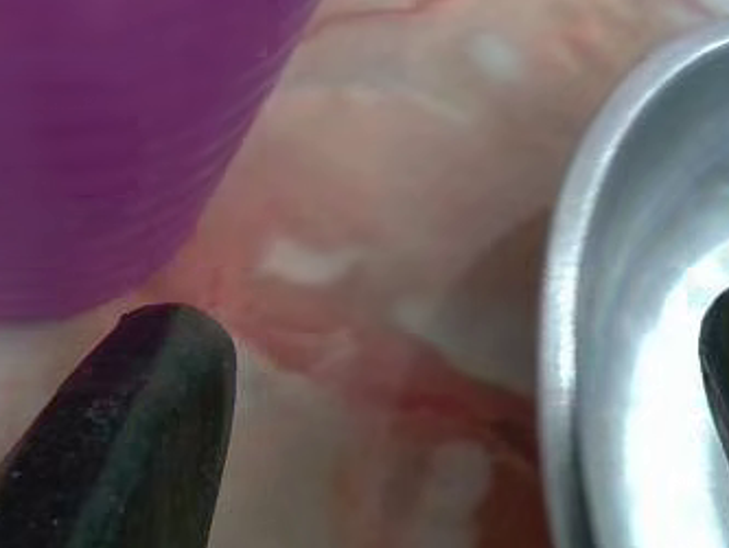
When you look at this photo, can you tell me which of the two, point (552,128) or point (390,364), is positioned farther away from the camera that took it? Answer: Point (552,128)
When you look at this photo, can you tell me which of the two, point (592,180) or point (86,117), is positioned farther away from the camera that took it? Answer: Point (592,180)
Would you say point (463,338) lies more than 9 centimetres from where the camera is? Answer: Yes
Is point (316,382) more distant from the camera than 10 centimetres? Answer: Yes
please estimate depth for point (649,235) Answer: 15.2 centimetres
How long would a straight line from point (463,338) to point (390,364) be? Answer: 1.4 centimetres
